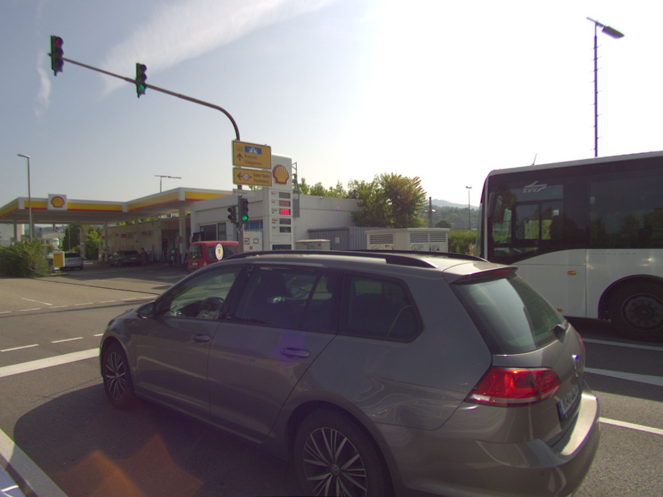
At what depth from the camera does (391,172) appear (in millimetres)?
25328

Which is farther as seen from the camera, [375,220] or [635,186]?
[375,220]

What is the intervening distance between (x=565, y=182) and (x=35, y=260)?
97.5 feet

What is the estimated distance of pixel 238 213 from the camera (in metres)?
23.8

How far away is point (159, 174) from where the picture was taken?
1959 inches

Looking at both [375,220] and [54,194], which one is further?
[54,194]

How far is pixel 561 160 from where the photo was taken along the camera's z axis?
8.30 meters

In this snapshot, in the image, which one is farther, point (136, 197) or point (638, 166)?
point (136, 197)

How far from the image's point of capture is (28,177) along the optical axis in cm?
2789

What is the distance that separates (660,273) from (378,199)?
62.2 ft

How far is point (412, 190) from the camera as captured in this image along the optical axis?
966 inches

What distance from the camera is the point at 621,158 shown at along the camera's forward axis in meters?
7.05

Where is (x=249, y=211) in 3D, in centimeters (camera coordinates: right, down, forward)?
(-464, -202, 2305)

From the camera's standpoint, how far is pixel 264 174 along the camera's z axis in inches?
614

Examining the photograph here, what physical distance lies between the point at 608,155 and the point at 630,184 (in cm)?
211

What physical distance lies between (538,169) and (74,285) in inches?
723

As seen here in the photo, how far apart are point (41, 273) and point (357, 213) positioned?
2031cm

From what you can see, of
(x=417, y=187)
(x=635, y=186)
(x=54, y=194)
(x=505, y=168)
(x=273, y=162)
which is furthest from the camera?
(x=54, y=194)

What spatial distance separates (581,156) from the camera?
291 inches

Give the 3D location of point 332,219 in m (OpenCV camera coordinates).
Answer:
(0.03, -1.71, 24.82)

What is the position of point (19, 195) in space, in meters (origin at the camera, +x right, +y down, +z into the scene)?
(-22.37, -3.69, 28.23)

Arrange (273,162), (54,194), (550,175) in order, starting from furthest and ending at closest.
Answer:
(54,194), (273,162), (550,175)

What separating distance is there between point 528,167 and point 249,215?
1722 cm
